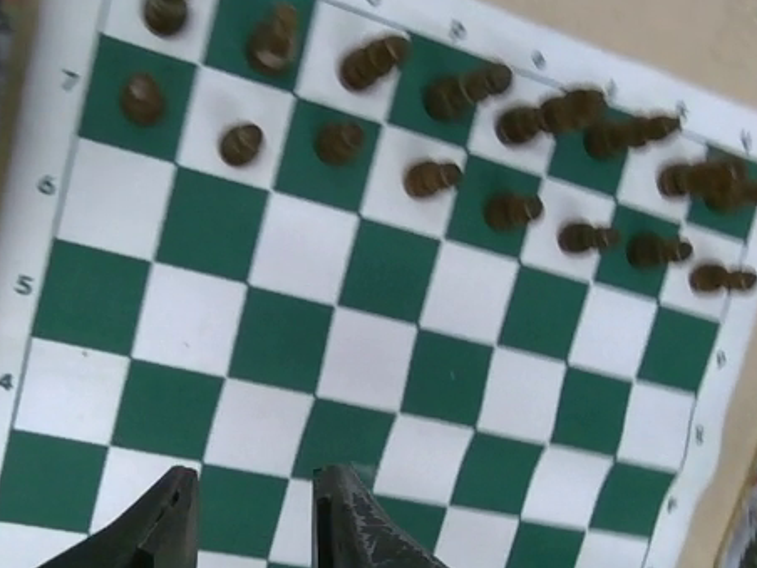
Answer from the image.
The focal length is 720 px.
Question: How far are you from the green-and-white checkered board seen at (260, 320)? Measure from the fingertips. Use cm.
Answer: Around 14.2 centimetres

